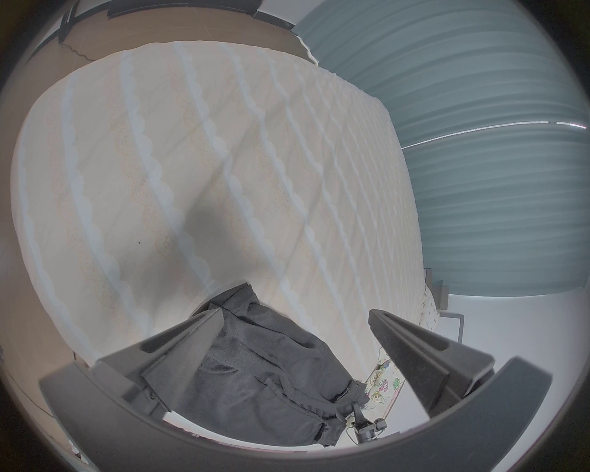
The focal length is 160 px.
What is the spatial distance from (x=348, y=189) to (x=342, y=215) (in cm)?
6.9

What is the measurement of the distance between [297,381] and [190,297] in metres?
0.222

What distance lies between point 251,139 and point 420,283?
4.681 feet

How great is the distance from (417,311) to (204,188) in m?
1.468

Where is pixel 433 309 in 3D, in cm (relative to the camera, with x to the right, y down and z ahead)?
(132.5, 69.3, 113.7)

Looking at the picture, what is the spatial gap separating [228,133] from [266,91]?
118 millimetres

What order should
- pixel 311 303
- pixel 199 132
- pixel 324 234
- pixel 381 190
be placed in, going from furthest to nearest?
pixel 381 190, pixel 324 234, pixel 311 303, pixel 199 132

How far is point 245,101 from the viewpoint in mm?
181

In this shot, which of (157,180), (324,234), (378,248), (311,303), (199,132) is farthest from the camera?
(378,248)

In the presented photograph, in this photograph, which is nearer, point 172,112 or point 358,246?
point 172,112

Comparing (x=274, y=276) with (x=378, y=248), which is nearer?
(x=274, y=276)

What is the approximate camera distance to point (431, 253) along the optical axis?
138.9 centimetres

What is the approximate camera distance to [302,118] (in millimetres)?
257

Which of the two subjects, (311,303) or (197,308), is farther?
(311,303)

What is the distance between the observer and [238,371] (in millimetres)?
149

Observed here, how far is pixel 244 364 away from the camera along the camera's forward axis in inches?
6.09

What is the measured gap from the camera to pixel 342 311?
298 mm

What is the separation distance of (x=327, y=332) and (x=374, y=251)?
0.248m

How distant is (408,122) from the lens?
3.067 feet

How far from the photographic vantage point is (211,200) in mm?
156

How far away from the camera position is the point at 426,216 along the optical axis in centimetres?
125.1

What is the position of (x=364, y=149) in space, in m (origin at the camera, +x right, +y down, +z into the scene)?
(0.211, -0.259, 0.421)

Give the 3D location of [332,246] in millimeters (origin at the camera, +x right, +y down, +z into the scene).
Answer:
(69, 19, 281)
